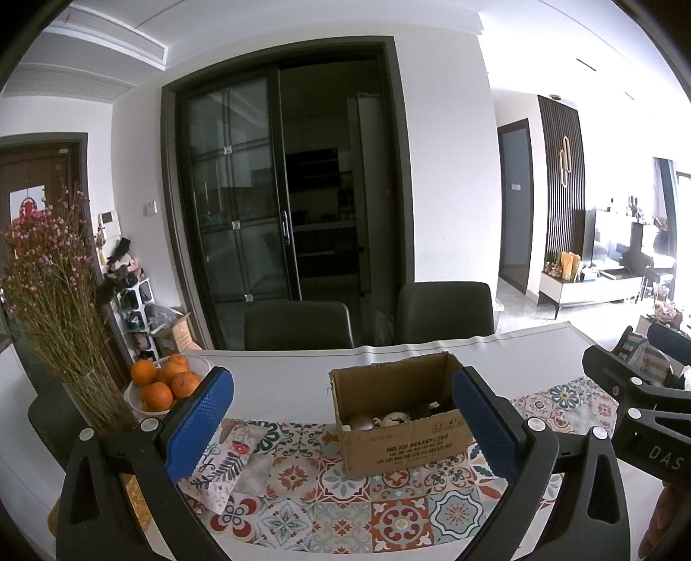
Need to know the nearer one: the spot at pixel (138,377) or the spot at pixel (554,272). spot at pixel (138,377)
What is the distance between the camera and the spot at pixel (457,220), in m? Roughly is fine. Just the number. 1.4
The spot at pixel (399,188) and the spot at pixel (391,313): which one is nearer to the camera? spot at pixel (399,188)
What depth does the camera see the spot at pixel (234,89) at, in m? Roughly is fine. Just the number. 1.3
